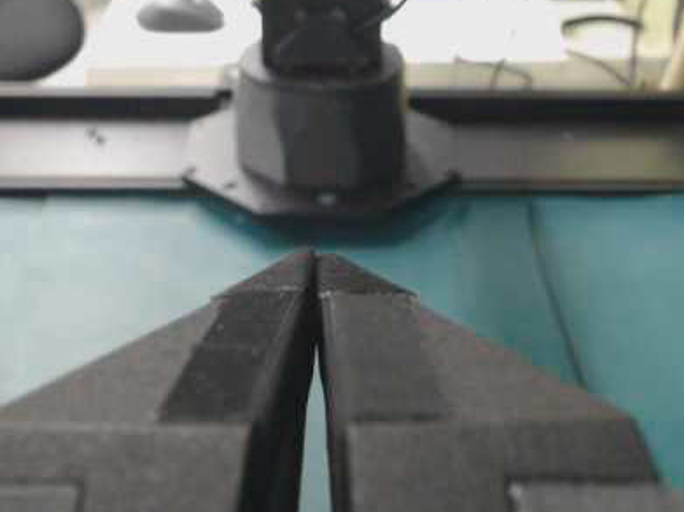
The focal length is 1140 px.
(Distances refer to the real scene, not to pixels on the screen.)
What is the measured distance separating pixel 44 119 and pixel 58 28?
0.80 meters

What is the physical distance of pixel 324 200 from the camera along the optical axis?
76.0cm

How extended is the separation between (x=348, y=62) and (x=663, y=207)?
244mm

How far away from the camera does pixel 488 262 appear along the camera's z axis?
71.9 centimetres

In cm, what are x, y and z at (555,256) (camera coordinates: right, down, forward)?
(13.6, 0.0, 72.8)

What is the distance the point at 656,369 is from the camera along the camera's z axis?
62.4cm

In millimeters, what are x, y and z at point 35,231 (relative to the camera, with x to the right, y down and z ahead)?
(-205, -16, 758)

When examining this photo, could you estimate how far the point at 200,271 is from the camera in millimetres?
714

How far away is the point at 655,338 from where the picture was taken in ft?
2.13

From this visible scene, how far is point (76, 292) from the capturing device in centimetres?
69.4

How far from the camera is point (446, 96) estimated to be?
0.90 m

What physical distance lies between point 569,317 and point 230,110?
1.126ft

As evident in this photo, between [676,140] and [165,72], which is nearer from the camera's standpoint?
[676,140]

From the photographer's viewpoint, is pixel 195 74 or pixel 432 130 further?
pixel 195 74

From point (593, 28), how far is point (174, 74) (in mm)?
552

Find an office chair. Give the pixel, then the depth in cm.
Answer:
(13, 13), 170.8 cm

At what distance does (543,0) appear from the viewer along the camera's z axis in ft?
4.71
